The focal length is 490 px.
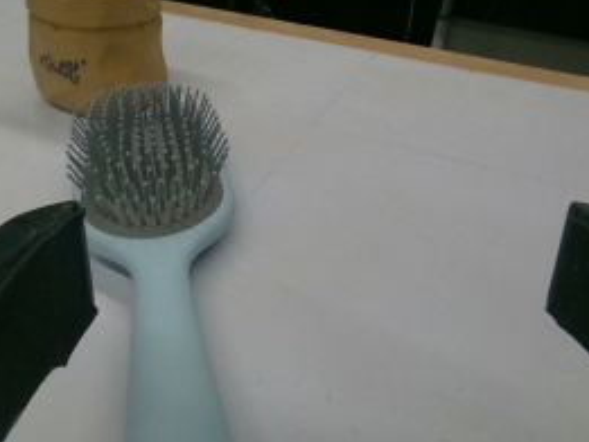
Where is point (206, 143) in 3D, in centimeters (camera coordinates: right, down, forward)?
(-3.9, -3.5, 21.7)

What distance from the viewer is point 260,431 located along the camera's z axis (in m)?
0.15

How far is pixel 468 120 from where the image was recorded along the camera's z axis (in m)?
0.33

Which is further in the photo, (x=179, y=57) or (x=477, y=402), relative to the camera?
(x=179, y=57)

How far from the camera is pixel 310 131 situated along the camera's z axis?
30.8 cm

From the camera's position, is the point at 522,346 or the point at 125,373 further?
the point at 522,346

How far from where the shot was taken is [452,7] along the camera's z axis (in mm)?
1559

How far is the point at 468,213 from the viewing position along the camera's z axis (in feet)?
0.82

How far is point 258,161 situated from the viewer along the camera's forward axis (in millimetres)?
278

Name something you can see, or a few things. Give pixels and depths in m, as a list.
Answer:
- hairbrush [154,276]: 0.183 m

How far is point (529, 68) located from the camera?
45.6cm

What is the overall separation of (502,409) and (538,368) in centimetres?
2.5

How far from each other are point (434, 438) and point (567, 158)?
212 millimetres

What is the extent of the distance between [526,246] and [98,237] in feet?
0.63

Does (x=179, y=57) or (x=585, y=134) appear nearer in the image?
(x=585, y=134)

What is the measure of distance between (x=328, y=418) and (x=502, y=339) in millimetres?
76

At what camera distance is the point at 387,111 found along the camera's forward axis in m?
0.34

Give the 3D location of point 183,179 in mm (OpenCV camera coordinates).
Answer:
(-46, -18, 204)
